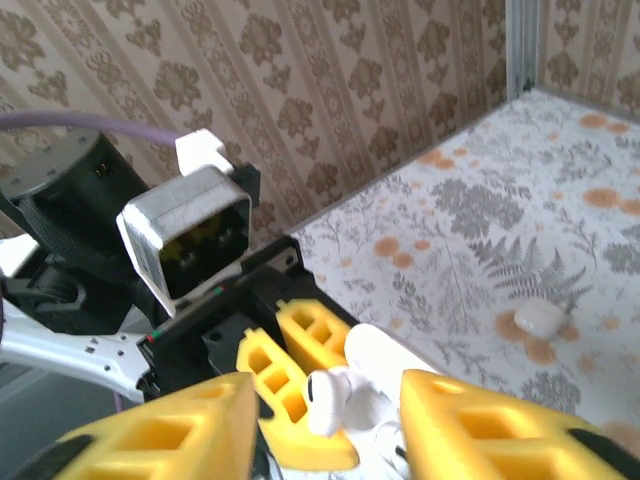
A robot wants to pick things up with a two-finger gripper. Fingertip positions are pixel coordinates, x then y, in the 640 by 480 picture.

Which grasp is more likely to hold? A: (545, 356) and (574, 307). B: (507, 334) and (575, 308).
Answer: B

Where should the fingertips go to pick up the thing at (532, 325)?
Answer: [[523, 344], [553, 298]]

